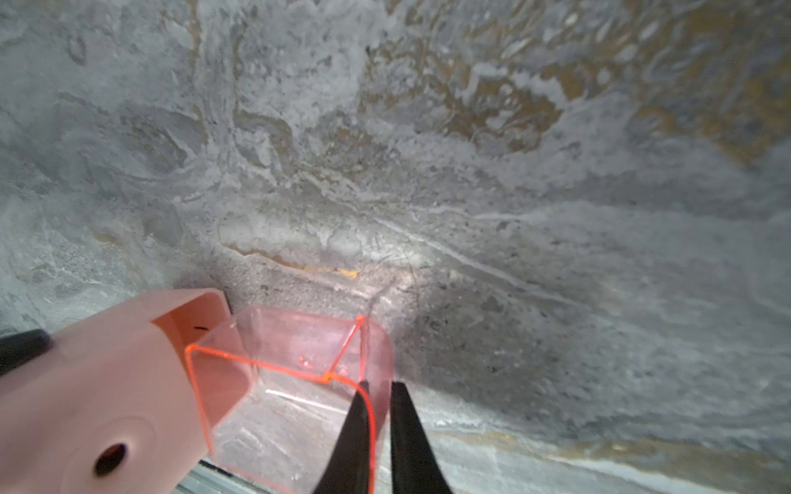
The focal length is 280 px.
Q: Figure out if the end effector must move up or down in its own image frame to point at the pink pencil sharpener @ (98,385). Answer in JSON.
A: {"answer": "up"}
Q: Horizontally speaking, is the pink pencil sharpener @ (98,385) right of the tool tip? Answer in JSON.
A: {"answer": false}
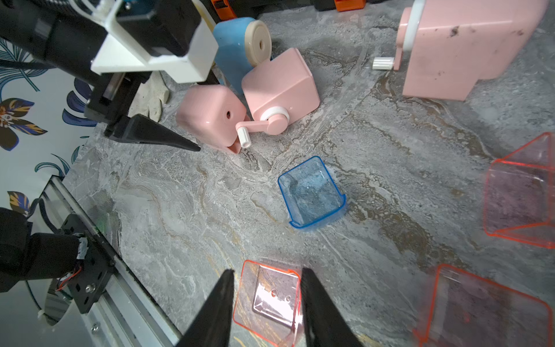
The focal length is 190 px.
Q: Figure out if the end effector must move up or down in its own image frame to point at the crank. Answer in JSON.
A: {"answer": "up"}
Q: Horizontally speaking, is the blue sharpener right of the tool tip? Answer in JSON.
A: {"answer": false}
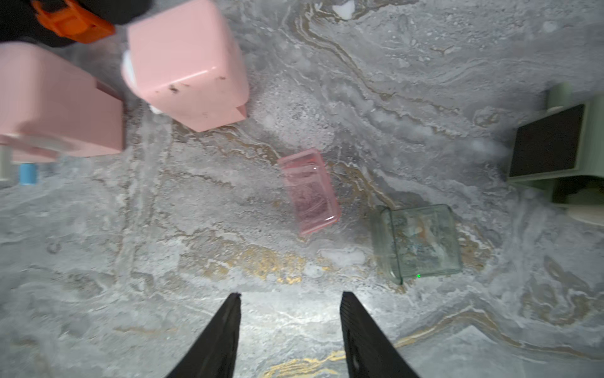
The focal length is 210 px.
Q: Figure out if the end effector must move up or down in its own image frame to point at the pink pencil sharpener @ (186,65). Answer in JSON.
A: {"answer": "up"}
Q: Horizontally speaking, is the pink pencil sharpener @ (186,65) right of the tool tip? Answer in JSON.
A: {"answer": false}
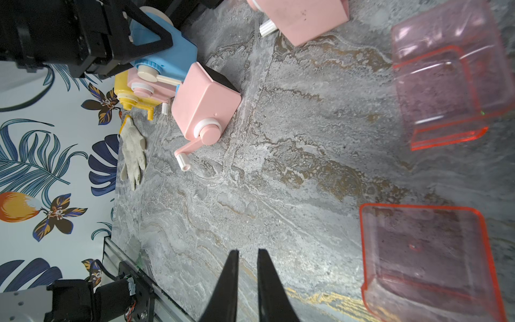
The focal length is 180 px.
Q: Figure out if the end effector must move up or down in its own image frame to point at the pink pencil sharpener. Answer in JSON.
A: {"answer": "up"}
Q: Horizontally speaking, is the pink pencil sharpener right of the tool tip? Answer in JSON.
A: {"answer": false}
